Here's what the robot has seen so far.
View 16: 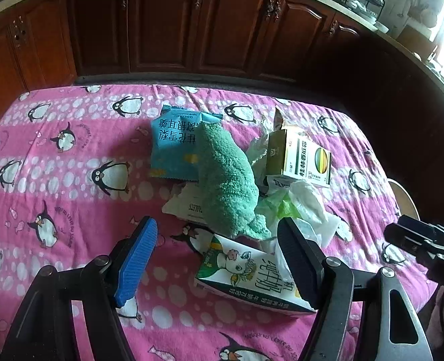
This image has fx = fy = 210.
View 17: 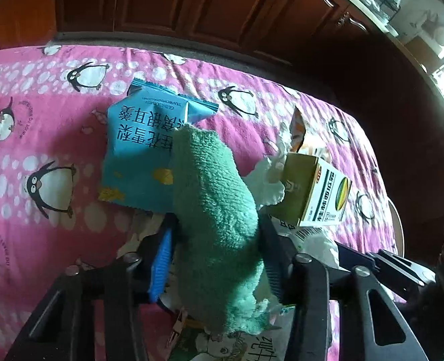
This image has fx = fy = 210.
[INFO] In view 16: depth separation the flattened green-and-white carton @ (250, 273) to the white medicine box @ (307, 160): 6.0 centimetres
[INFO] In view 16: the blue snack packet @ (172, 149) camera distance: 23.8 centimetres
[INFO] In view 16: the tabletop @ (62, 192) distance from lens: 20.5 centimetres
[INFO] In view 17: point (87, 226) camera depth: 13.7 centimetres
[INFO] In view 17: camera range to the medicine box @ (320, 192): 14.3 centimetres
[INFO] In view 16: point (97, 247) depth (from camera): 18.6 centimetres
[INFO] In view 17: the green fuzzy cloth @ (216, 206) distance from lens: 10.3 centimetres
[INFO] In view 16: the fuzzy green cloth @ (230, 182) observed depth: 17.7 centimetres
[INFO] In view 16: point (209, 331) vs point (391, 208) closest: Point (209, 331)
